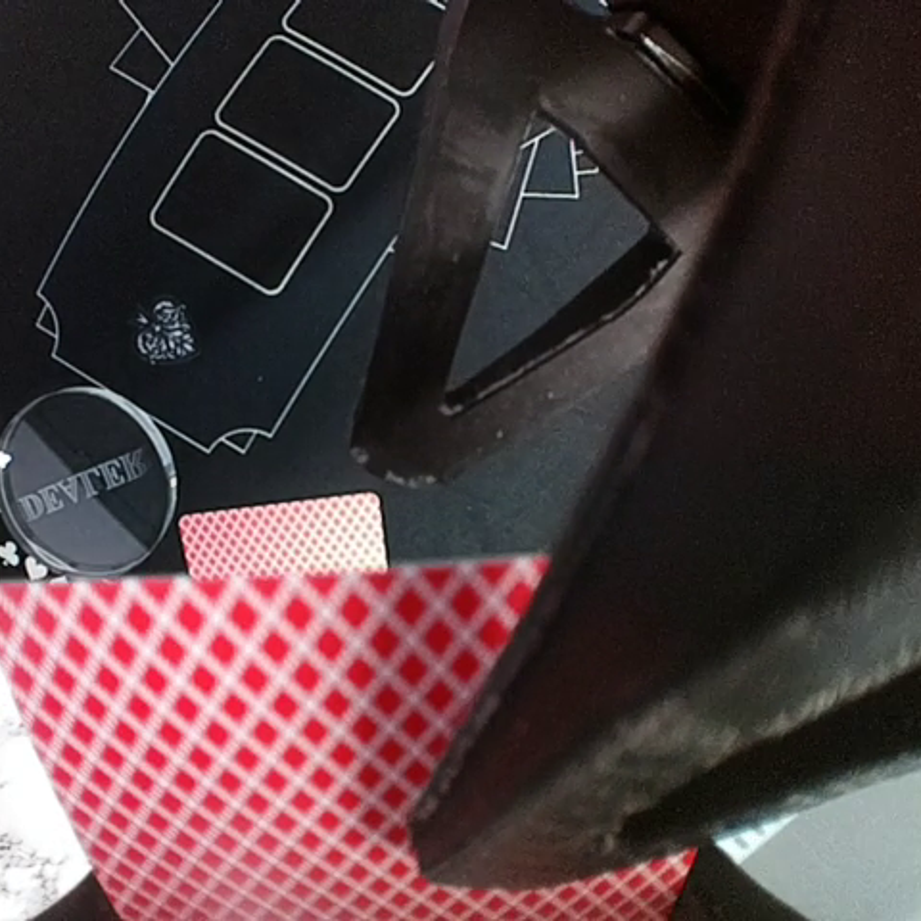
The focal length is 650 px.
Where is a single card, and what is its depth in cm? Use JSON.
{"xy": [286, 534], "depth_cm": 19.9}
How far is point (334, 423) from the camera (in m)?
0.192
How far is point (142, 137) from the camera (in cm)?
16.3
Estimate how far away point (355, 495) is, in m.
0.198
